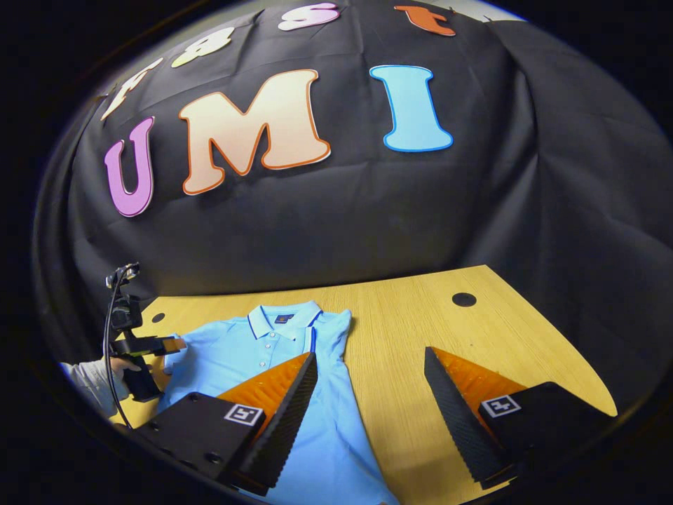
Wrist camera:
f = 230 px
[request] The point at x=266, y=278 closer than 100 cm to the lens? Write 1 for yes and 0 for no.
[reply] 1
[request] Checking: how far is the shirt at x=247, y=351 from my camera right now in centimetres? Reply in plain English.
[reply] Close to 36.7 cm.
